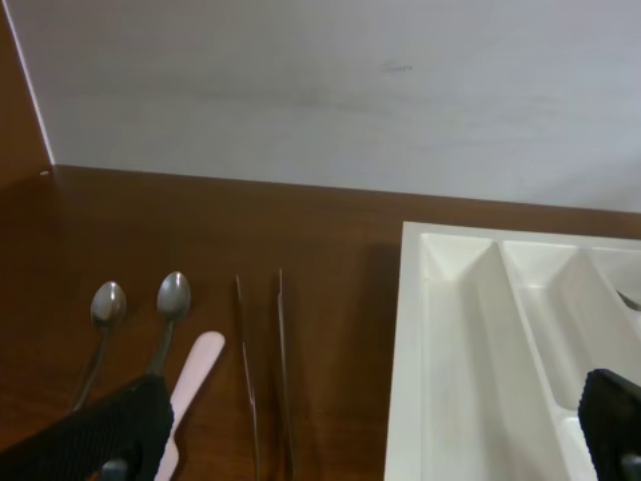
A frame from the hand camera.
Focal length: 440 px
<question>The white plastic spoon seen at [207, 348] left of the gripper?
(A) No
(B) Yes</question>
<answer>B</answer>
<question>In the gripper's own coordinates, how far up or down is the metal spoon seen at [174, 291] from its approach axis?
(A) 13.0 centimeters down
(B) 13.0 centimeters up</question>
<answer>A</answer>
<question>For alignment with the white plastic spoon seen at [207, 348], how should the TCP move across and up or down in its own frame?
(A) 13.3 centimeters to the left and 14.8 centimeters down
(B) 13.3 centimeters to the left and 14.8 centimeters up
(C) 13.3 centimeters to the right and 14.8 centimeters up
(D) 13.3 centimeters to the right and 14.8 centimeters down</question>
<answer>A</answer>
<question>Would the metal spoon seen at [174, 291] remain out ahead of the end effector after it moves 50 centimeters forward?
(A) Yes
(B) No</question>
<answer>B</answer>
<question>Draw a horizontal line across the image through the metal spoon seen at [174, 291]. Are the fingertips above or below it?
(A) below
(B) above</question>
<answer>A</answer>
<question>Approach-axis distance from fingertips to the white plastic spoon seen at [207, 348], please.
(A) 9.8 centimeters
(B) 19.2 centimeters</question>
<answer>B</answer>
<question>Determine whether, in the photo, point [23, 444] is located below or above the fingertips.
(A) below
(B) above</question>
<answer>A</answer>
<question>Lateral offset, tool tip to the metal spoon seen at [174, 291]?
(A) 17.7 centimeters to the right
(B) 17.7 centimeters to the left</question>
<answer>B</answer>
